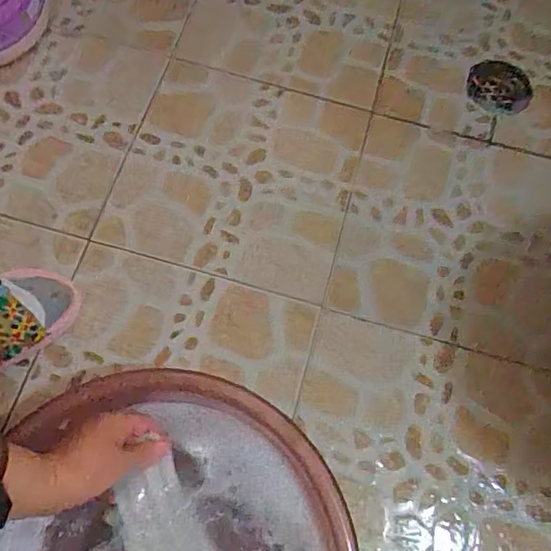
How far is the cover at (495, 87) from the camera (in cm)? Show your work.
Edge pixels: (465, 89), (533, 89)
Real size ≈ 9.9 cm
Apparent size = 533 - 465 = 68 px
Focal length ≈ 500 px
Distance = focal length · real size / apparent size = 500 · 9.9 / 68 = 72.8 cm
